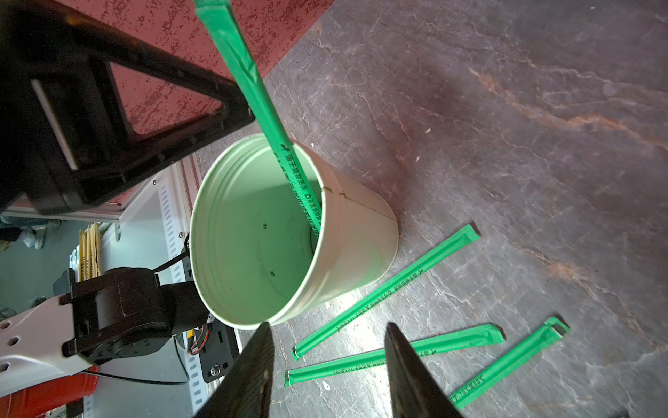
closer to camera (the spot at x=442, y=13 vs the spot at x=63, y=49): The spot at x=63, y=49
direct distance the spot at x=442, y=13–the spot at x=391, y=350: 31.2 centimeters
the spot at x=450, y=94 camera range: 23.8 centimeters
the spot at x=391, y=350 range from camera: 8.7 centimeters
